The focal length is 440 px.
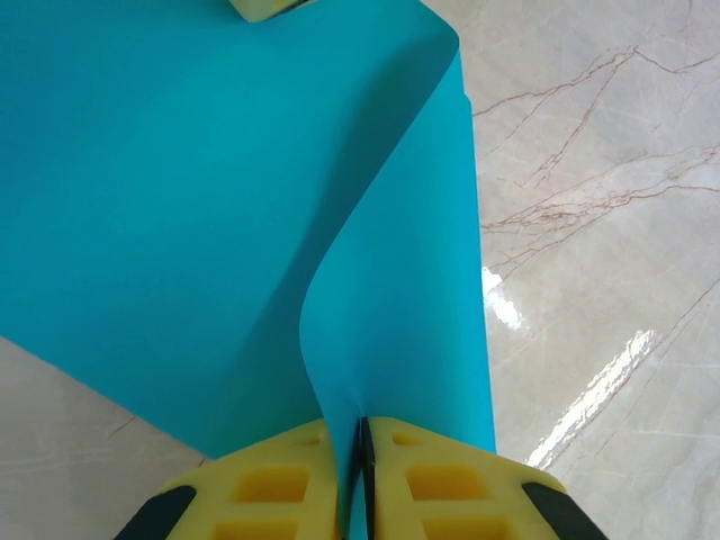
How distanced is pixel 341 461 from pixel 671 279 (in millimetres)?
107

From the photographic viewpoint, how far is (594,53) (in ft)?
0.358

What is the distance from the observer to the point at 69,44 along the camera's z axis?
7.2 centimetres

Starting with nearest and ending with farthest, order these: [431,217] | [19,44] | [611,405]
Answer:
1. [19,44]
2. [431,217]
3. [611,405]

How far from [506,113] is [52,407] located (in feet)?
0.365

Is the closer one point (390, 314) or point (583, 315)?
point (390, 314)

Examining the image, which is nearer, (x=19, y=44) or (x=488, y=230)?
(x=19, y=44)

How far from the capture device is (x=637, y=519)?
12.4cm

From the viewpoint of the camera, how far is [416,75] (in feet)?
0.304

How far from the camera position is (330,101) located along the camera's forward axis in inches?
3.43

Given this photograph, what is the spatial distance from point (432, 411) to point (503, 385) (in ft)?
0.071

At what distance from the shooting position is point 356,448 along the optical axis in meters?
0.083

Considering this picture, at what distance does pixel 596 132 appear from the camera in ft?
0.364

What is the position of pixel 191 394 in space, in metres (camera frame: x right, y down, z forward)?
(-0.030, 0.023, 0.083)

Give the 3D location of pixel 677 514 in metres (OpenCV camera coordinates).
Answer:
(0.096, 0.072, 0.129)

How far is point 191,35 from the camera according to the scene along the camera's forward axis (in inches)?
3.07

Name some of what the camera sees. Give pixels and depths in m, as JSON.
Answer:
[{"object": "paper", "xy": [170, 203], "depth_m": 0.079}]
